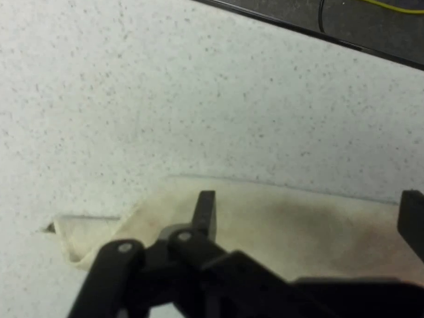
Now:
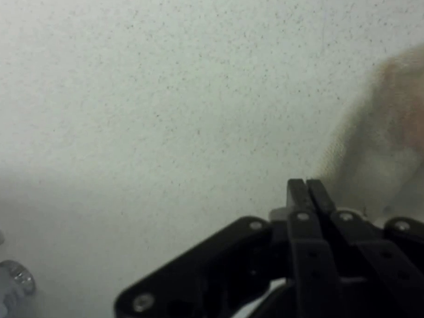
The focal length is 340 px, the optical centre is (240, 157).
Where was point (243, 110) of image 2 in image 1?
[21, 181]
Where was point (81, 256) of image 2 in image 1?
out of view
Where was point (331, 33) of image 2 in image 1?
[143, 122]
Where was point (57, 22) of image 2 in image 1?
out of view
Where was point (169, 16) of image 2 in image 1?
out of view
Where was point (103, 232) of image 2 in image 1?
out of view
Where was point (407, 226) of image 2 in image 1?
on the gripper
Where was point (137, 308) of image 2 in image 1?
on the gripper
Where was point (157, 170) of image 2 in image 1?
out of view
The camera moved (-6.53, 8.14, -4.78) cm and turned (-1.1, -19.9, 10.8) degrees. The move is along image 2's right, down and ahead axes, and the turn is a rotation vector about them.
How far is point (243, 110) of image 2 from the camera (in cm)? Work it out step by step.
In image 1: (21, 181)
Lens distortion: small
Corrected for the turn = (21, 181) rotated by (1.1, 19.9, -10.8) degrees = (168, 196)
Disparity in y = 196 − 110 = 86 px
Pixels from centre = 196 − 157 = 39 px
Depth = (focal length × move down − pixels from centre × move ahead) / disparity = (340 × 8.14 − 39 × (-4.78)) / 86 = (2767.6 − (-186.42)) / 86 = 2954.02 / 86 = 34.3 cm
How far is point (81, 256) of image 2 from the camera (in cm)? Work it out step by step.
In image 1: out of view, so can't triangulate
Depth ≈ 51.6 cm
